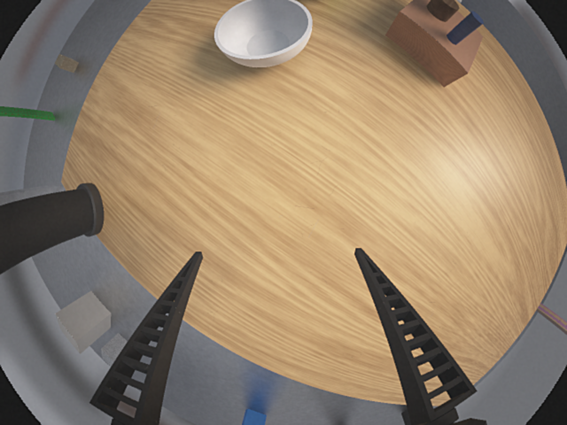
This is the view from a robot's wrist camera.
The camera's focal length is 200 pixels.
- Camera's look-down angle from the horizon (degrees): 79 deg
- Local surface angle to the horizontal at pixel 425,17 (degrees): 0 deg
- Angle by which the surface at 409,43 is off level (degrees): 90 deg
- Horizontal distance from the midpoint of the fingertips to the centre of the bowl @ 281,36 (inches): 7.9in
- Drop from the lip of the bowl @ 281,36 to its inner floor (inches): 1.6in
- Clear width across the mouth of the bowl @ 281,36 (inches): 3.5in
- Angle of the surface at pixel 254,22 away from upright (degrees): 41 deg
